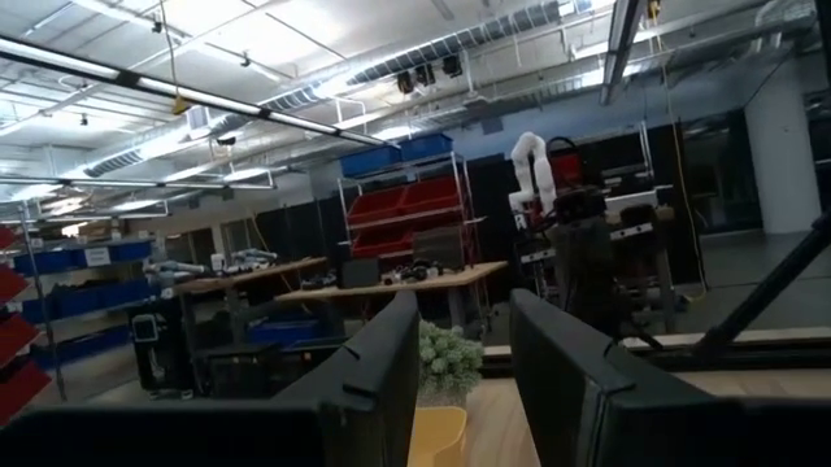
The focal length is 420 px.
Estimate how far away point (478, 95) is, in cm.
447.9
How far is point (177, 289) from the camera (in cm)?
365.2
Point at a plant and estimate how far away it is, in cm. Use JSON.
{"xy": [451, 354], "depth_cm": 60.5}
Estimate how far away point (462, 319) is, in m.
3.194
